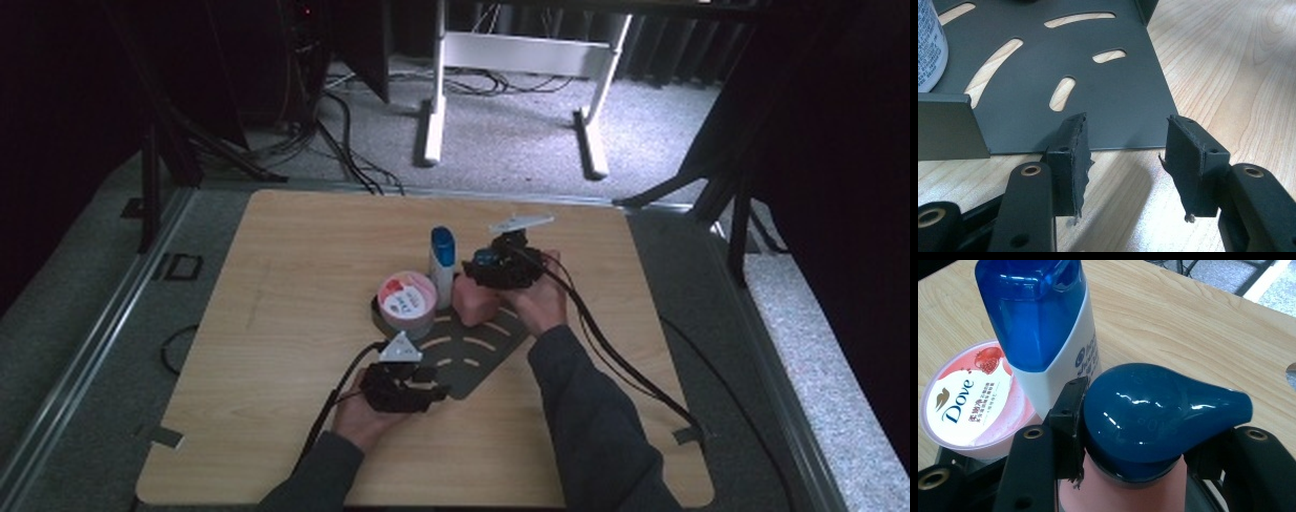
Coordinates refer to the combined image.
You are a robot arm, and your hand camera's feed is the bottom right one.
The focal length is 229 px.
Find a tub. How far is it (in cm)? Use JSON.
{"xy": [972, 402], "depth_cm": 16.3}
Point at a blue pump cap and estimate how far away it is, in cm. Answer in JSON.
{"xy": [1148, 412], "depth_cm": 6.8}
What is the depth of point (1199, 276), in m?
1.30
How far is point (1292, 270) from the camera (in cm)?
126.3
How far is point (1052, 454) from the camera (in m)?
0.06
